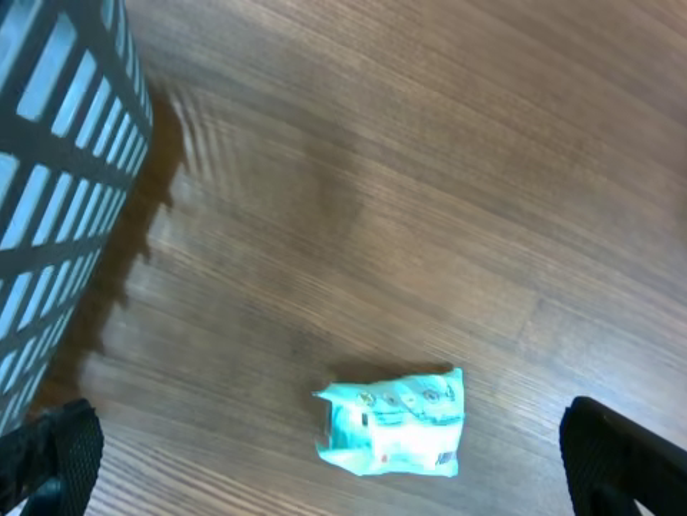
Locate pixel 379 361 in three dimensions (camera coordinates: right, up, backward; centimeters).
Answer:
(2.7, -7.8, -35.2)

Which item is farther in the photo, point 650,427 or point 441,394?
point 650,427

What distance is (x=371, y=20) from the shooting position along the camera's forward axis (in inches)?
13.37

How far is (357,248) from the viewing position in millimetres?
345

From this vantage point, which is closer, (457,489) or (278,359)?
(278,359)

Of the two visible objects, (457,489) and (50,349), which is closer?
(50,349)

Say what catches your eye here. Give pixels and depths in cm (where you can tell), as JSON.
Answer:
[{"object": "basket", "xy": [5, 215]}, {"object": "teal plastic pouch", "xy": [392, 422], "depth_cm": 31.2}]

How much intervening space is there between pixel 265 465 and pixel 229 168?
21.6cm

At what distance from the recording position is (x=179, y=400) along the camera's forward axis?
0.33 meters

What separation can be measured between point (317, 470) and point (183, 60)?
30.9 centimetres

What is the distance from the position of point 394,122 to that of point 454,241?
10.1cm

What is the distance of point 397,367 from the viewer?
1.165 feet

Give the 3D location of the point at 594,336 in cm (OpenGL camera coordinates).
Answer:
(20.8, -6.5, -38.7)

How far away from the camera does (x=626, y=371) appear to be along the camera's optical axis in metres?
0.40

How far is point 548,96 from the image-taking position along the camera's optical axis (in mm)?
370

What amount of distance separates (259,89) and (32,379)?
0.768 feet

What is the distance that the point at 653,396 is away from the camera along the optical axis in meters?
0.40

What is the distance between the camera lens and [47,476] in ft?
0.26
